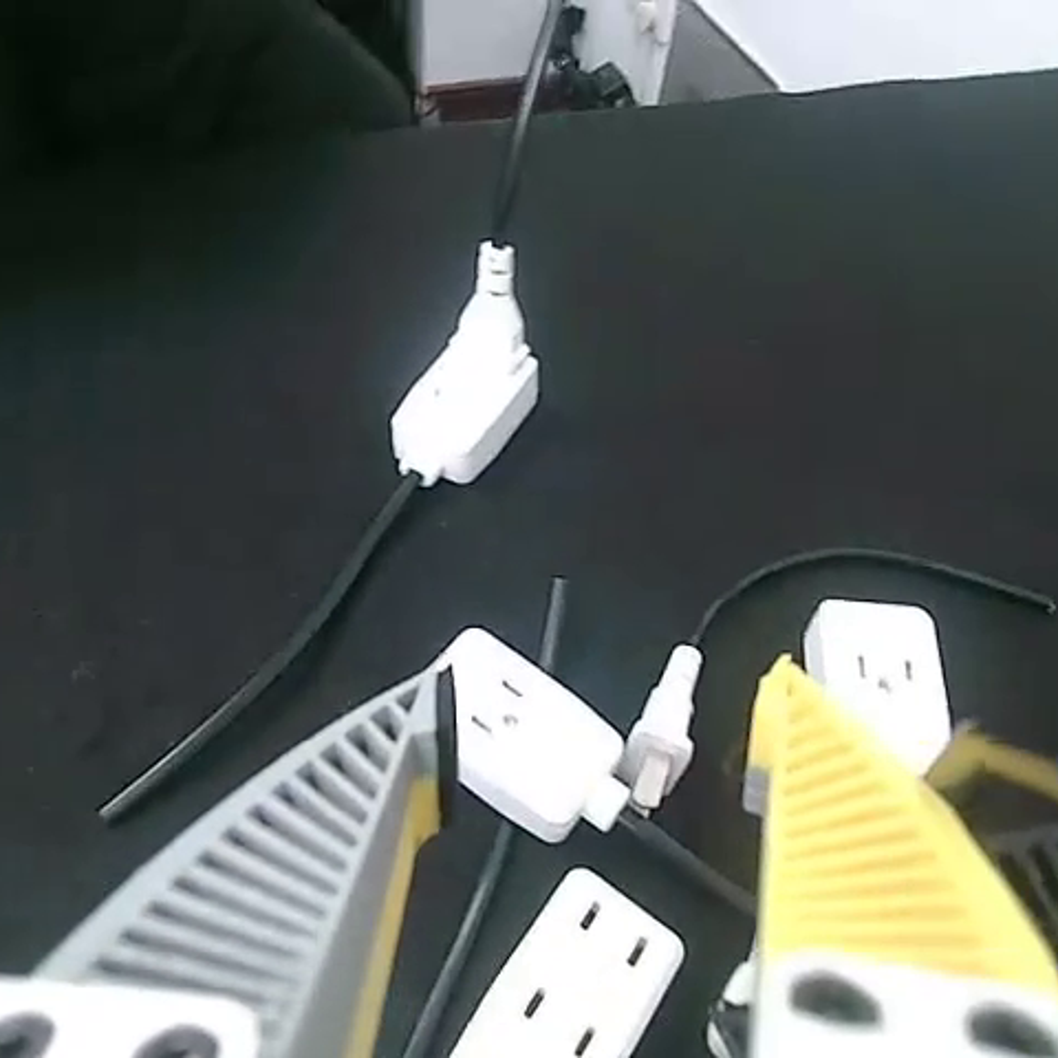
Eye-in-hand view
the loose white plug at 660,728 grip opening (centimetres): 1.3
the white outlet at 525,741 range from camera (centimetres): 23.5
